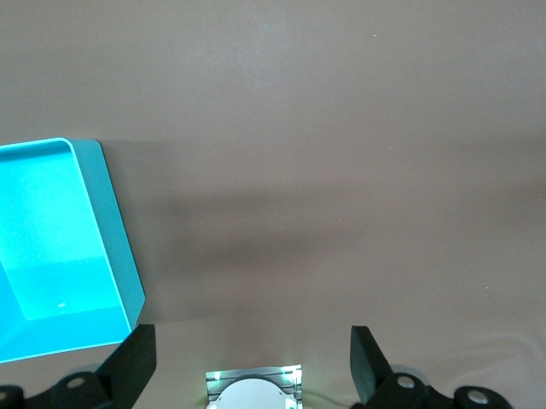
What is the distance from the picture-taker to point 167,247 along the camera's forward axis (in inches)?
23.21

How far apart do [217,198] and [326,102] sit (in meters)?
0.243

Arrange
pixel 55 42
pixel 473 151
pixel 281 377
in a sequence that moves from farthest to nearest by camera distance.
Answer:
pixel 281 377, pixel 473 151, pixel 55 42

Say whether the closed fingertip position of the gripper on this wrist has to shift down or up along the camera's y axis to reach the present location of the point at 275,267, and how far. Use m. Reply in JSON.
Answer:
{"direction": "down", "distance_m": 0.049}

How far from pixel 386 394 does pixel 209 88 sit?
506 millimetres

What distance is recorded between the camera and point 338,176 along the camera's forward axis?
1.890 ft

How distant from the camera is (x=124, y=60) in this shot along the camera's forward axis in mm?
500

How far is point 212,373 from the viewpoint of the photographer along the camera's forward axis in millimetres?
674

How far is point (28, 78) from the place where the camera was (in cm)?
49.7

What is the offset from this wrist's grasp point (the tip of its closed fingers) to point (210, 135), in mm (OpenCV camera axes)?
(-97, -182, 376)

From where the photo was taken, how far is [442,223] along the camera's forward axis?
61.6cm

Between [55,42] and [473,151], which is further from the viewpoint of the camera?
[473,151]

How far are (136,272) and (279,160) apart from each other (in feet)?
1.061

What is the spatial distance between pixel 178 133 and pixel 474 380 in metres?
0.812

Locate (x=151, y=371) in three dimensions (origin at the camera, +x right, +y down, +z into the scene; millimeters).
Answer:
(-55, 72, 146)

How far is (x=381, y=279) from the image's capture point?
640 mm

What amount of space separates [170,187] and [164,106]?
13.2 centimetres

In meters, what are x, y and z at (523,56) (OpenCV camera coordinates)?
(0.408, -0.250, 0.541)

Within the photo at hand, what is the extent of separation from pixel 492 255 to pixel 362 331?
0.637 m

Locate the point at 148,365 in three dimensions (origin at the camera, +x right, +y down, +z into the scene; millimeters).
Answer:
(-55, 68, 143)

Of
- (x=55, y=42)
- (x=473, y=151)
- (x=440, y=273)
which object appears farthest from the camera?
(x=440, y=273)

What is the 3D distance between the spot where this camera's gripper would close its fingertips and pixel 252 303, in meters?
0.487

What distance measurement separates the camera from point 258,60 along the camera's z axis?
1.685 ft

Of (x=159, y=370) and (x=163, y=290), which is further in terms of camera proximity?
(x=159, y=370)

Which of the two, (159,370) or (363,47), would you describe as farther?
(159,370)

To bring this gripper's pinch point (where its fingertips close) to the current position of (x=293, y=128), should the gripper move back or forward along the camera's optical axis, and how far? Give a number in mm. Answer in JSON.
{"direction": "forward", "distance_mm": 383}

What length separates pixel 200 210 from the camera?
57.4 centimetres
